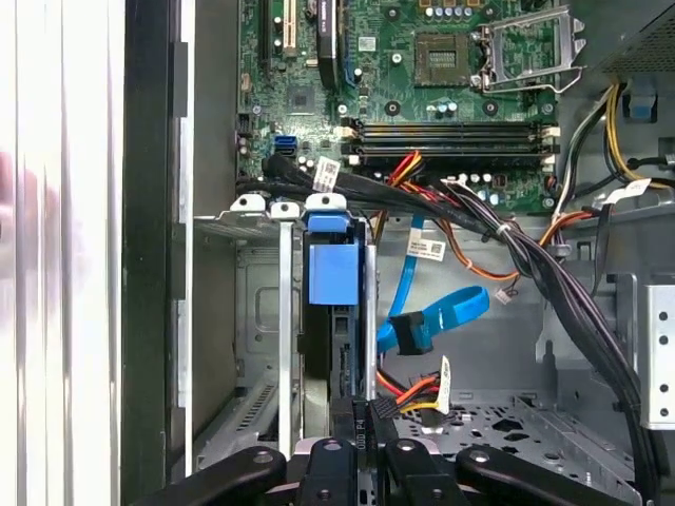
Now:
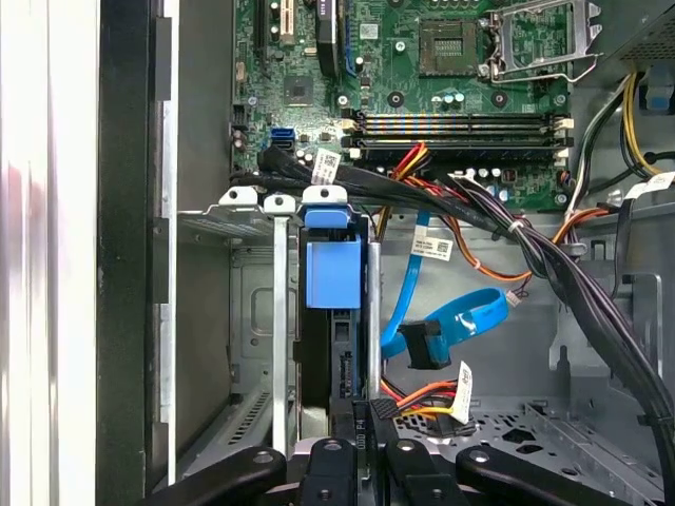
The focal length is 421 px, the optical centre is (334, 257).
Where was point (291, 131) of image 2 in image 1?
[294, 138]
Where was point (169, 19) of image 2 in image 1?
[185, 44]
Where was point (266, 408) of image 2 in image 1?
[270, 399]
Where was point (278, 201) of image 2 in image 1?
[284, 208]
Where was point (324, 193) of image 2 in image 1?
[325, 200]
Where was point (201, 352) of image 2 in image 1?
[210, 347]
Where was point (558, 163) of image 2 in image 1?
[546, 169]
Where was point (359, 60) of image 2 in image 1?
[357, 71]
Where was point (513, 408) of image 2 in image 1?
[503, 400]
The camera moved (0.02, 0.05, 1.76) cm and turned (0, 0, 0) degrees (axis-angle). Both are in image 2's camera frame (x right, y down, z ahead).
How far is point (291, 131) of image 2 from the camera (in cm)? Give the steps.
In image 1: (294, 138)
Lens distortion: small
With the camera's turn undone = (294, 138) rotated by (0, 0, 0) degrees = (294, 138)
Parallax in y = 138 − 131 = 7 px, too small to triangulate
Depth by eye ≈ 30.3 cm
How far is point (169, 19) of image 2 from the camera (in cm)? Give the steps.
In image 1: (185, 44)
Lens distortion: small
With the camera's turn undone = (185, 44) rotated by (0, 0, 0) degrees = (185, 44)
Parallax in y = 44 − 19 = 25 px
Pixels from centre = 44 − 257 = -213 px
Depth = (focal length × move down − pixels from centre × move ahead) / parallax = (421 × 0.05 − (-213) × 1.76) / 25 = (21.05 − (-374.88)) / 25 = 395.93 / 25 = 15.8 cm
